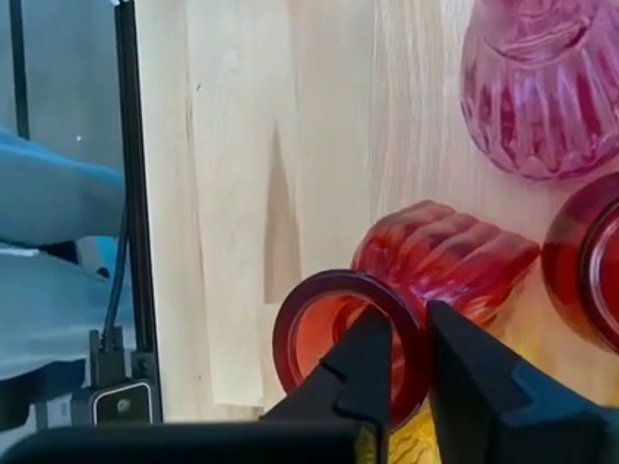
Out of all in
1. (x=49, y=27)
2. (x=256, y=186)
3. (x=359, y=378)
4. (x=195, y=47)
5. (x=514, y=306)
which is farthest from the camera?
(x=49, y=27)

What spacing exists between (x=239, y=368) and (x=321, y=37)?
0.23 meters

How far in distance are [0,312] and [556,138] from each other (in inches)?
30.39

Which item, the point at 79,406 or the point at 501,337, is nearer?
the point at 501,337

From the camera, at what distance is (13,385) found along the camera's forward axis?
32.38 inches

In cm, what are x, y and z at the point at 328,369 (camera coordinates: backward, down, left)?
(-7.1, 2.1, -0.3)

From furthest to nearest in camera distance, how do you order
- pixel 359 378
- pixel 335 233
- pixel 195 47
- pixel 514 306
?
1. pixel 195 47
2. pixel 335 233
3. pixel 514 306
4. pixel 359 378

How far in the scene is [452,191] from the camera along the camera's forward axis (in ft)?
0.71

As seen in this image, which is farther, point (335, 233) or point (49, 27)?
point (49, 27)

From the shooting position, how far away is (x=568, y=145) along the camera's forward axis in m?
0.15

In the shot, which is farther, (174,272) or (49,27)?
(49,27)

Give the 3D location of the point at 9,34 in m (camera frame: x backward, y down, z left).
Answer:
(-1.911, -0.737, 1.113)

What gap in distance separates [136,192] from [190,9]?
0.471ft

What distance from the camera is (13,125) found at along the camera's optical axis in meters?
1.89

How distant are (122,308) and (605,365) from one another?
0.33 m

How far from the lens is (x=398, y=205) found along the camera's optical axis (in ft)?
0.76

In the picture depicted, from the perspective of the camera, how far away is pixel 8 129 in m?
1.91

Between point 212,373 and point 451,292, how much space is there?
10.30 inches

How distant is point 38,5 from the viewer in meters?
1.82

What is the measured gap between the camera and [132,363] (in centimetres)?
36.8

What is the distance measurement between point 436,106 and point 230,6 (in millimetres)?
194

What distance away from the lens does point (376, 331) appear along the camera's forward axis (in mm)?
86

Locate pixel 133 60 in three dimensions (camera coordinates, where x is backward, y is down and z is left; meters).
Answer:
(-0.392, -0.134, 0.136)
